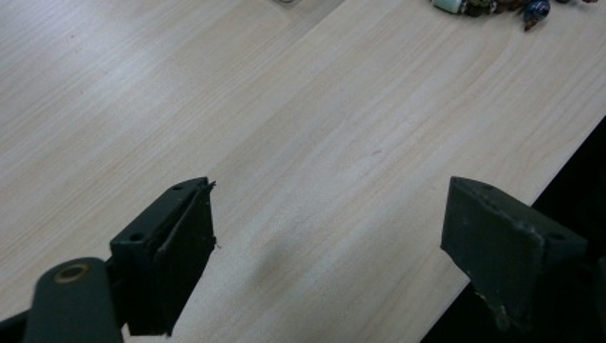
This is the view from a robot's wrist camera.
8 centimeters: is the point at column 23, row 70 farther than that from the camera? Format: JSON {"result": true}
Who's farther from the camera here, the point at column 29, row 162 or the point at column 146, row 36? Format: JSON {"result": "point at column 146, row 36"}
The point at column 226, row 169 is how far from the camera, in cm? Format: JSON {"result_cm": 14.7}
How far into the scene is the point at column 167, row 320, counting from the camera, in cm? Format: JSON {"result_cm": 6.7}
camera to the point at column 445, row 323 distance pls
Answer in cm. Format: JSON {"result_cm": 11.0}
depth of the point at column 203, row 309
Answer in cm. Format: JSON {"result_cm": 12.2}
